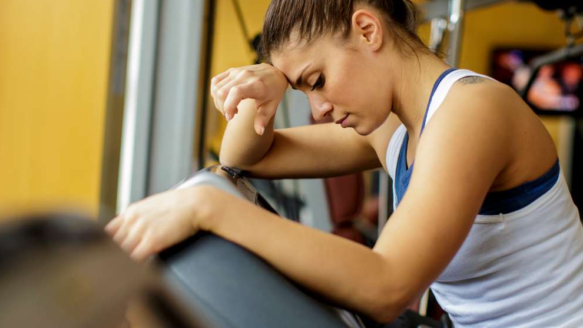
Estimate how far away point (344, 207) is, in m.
1.981
